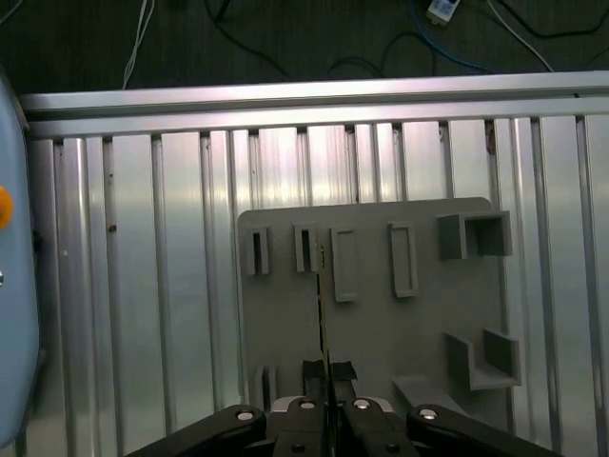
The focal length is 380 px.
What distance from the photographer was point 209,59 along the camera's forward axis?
1.16 meters

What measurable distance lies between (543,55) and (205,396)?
1427 millimetres

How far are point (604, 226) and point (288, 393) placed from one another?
0.30m

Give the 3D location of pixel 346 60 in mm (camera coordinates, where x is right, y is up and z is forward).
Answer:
(137, 541, 1169)

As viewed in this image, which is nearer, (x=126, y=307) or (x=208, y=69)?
(x=126, y=307)

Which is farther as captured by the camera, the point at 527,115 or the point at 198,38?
the point at 198,38

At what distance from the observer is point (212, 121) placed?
12.20 inches

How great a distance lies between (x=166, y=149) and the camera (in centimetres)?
30.8

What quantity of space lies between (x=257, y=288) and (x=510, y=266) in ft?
0.69

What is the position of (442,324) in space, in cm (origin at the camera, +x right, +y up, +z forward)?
(11.2, -7.3, 30.4)

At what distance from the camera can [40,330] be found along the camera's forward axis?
0.900ft

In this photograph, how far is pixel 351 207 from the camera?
303 millimetres

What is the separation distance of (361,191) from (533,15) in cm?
131.5

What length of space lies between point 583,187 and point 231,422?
35.5cm

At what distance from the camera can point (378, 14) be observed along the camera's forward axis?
1.18 m

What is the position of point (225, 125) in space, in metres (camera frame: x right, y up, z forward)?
(-0.063, 0.090, 0.310)

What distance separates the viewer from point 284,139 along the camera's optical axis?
0.31 metres

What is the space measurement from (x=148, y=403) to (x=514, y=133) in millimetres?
378

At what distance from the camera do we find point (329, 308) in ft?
0.98

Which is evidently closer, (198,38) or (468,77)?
(468,77)

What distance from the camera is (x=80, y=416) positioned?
30.0 cm
